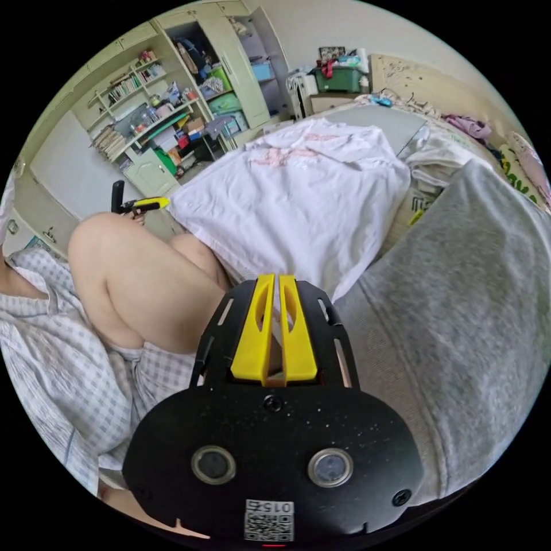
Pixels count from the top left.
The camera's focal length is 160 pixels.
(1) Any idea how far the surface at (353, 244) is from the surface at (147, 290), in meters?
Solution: 0.308 metres
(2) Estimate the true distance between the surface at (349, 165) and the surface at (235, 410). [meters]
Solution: 0.405 metres
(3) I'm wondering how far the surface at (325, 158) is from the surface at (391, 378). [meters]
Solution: 0.409 metres
